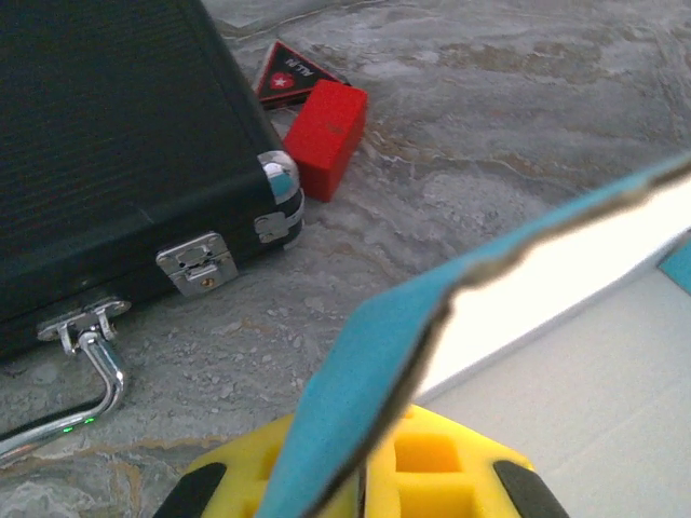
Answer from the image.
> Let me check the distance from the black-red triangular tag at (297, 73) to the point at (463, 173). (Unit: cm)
approx. 12.4 cm
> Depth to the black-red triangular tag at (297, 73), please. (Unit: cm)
approx. 27.1 cm
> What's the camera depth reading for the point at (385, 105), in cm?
approx. 27.4 cm
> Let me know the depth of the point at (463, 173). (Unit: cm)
approx. 25.2 cm
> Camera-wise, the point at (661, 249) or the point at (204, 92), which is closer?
the point at (204, 92)
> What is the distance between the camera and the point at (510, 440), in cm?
approx. 18.5 cm
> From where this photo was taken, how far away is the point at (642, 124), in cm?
approx. 27.6 cm
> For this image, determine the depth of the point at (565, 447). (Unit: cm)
approx. 18.6 cm
